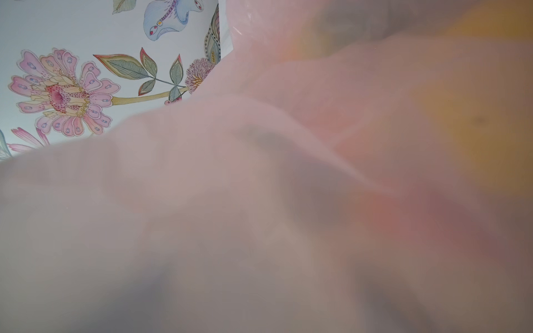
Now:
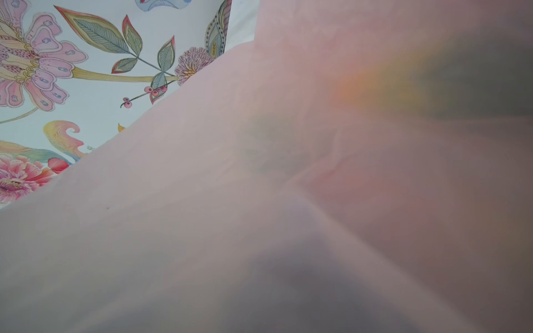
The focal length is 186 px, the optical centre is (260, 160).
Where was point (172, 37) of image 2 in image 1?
[178, 56]
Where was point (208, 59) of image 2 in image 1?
[210, 66]
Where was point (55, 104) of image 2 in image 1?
[104, 128]
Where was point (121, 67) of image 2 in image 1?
[145, 89]
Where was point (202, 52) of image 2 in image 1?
[204, 62]
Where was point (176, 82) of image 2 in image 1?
[187, 92]
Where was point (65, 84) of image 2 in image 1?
[109, 111]
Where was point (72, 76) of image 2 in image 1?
[112, 104]
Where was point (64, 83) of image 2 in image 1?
[108, 110]
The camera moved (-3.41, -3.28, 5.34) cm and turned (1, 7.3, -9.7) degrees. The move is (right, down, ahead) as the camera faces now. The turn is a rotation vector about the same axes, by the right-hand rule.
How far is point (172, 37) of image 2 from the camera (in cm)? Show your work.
In image 1: (178, 56)
Lens distortion: small, but non-square pixels can throw off triangulation
Estimated depth ≈ 33.7 cm
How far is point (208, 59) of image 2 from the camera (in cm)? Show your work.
In image 1: (210, 66)
Lens distortion: small, but non-square pixels can throw off triangulation
Estimated depth ≈ 38.7 cm
